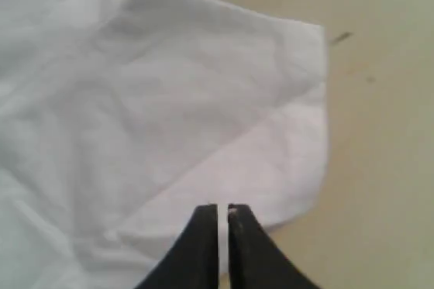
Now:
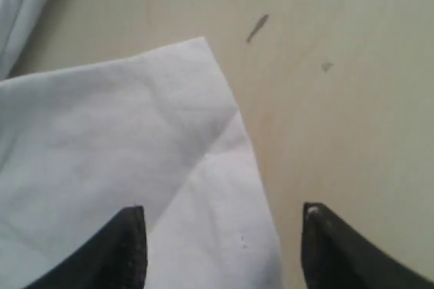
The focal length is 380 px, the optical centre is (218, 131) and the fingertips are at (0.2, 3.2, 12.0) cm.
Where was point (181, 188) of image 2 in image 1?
[263, 121]
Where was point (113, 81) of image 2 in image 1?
[255, 28]
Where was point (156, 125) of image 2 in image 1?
[269, 68]
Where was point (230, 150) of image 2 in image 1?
[309, 105]
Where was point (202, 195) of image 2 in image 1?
[280, 128]
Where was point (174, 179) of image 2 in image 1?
[263, 111]
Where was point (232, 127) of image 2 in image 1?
[315, 90]
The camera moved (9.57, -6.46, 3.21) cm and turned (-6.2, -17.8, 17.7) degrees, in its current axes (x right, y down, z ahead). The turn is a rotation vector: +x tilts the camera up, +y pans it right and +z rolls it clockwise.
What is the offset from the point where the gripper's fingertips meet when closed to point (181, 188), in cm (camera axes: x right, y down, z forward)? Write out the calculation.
In image 1: (263, 121)
Lens distortion: small
With the camera's turn undone = (263, 121) rotated by (6.2, 17.8, -17.7) degrees = (378, 43)
Shift in x = 378 - 181 = 197 px
Pixels from centre = 378 - 218 = 160 px
Depth = (focal length × move right - pixels from centre × move ahead) / shift = (380 × 9.57 - 160 × 3.21) / 197 = (3636.6 - 513.6) / 197 = 3123 / 197 = 15.9 cm
Right of the camera = (x - centre x) × depth / focal length = (181 - 218) × 15.9 / 380 = -1.5 cm
Down from the camera = (y - centre y) × depth / focal length = (188 - 131) × 15.9 / 380 = 2.4 cm
Offset = (right, down, depth) - fingertips = (-1.5, 2.4, 15.9) - (0.2, 3.2, 12.0) = (-1.7, -0.8, 3.9) cm
Would the fingertips close on that exact spot? no
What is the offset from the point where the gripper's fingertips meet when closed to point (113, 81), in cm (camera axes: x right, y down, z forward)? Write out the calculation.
In image 1: (255, 28)
Lens distortion: small
With the camera's turn undone = (255, 28) rotated by (6.2, 17.8, -17.7) degrees = (339, -53)
Shift in x = 339 - 113 = 226 px
Pixels from centre = 339 - 218 = 121 px
Depth = (focal length × move right - pixels from centre × move ahead) / shift = (380 × 9.57 - 121 × 3.21) / 226 = (3636.6 - 388.41) / 226 = 3248.19 / 226 = 14.4 cm
Right of the camera = (x - centre x) × depth / focal length = (113 - 218) × 14.4 / 380 = -4.0 cm
Down from the camera = (y - centre y) × depth / focal length = (81 - 131) × 14.4 / 380 = -1.9 cm
Offset = (right, down, depth) - fingertips = (-4.0, -1.9, 14.4) - (0.2, 3.2, 12.0) = (-4.2, -5.1, 2.4) cm
Would the fingertips close on that exact spot? no
